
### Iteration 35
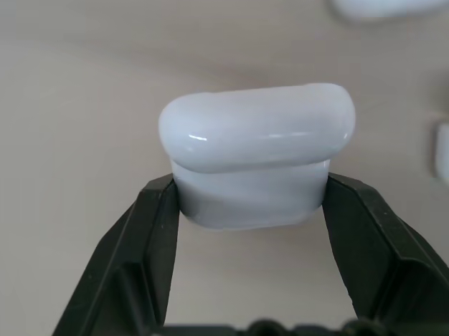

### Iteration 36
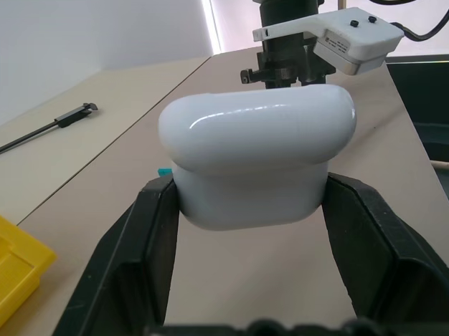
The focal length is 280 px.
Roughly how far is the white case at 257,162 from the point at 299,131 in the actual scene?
13mm.

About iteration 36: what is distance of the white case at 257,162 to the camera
75mm.

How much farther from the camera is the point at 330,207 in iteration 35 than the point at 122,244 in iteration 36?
23mm.

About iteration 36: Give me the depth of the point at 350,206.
77mm.

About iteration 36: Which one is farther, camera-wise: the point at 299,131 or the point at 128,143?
The point at 128,143.

